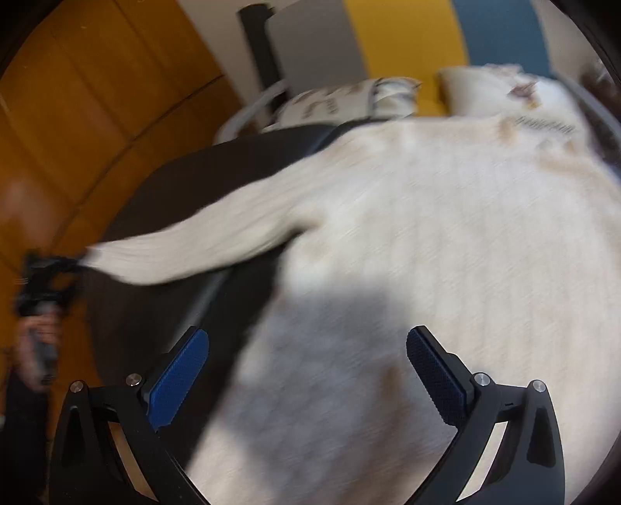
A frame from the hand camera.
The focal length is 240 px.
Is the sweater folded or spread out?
Spread out
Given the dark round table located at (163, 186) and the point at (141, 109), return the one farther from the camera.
point at (141, 109)
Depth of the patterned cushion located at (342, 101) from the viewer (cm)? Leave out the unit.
59.2
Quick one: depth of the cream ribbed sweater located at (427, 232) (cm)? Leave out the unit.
15.3
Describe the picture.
A cream ribbed sweater lies on a dark round table beneath two gripper fingers, with cushions and a grey, yellow and blue seat back behind it and another gripper near its sleeve at the left.
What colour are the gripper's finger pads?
Blue
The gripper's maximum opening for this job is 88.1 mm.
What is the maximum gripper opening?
88.1 mm
